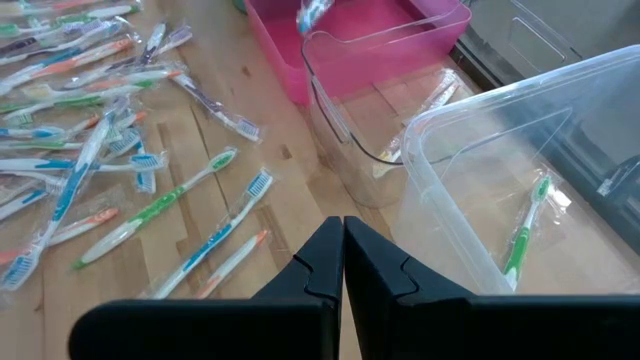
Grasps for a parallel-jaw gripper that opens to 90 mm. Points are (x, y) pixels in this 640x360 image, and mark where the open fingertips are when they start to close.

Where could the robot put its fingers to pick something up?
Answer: [[245, 179], [275, 197]]

